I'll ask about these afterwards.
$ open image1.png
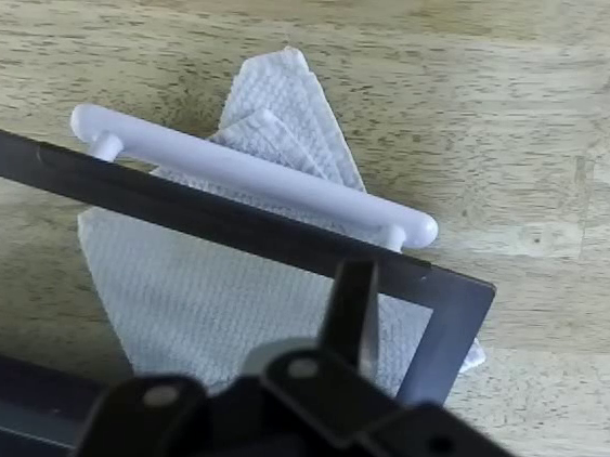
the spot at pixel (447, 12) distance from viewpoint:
16 inches
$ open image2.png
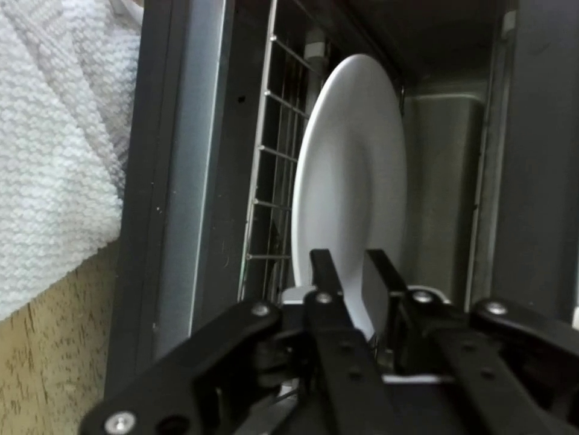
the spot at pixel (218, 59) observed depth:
9 inches
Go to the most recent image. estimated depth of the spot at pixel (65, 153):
7 inches
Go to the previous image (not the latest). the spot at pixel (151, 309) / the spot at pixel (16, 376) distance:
4 inches
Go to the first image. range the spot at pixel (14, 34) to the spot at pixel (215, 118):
4 inches
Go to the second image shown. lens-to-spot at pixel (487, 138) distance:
11 inches
